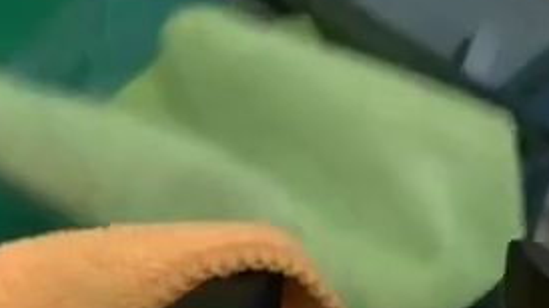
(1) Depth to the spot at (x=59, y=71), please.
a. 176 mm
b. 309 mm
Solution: b. 309 mm
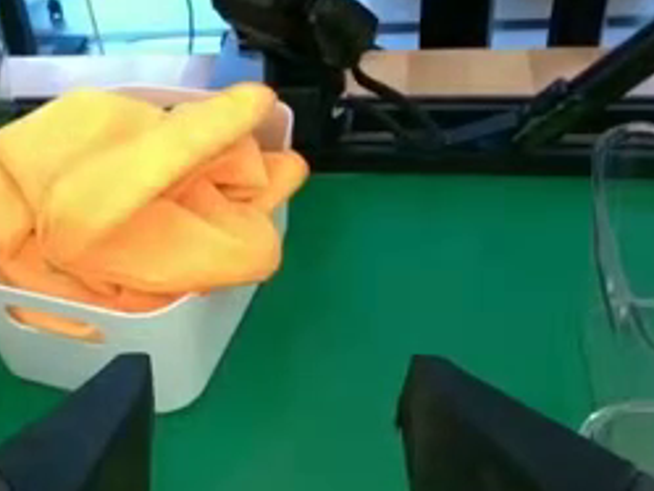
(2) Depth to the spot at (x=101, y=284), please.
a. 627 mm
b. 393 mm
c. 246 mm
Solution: b. 393 mm
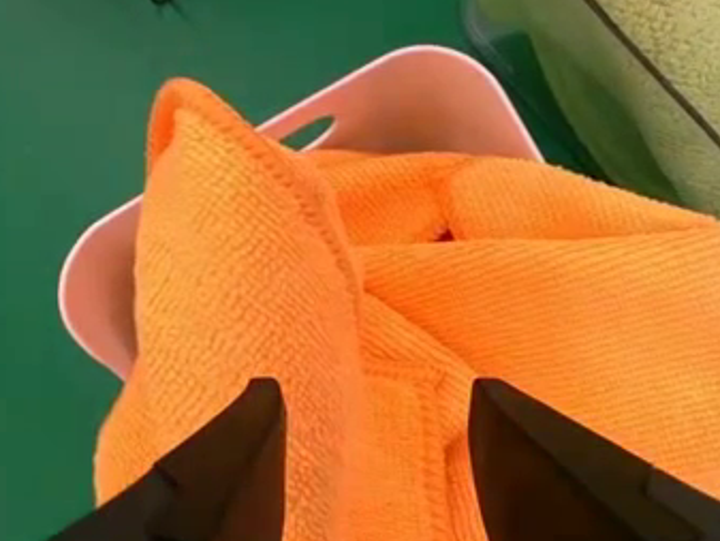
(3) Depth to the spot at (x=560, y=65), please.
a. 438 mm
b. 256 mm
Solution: b. 256 mm
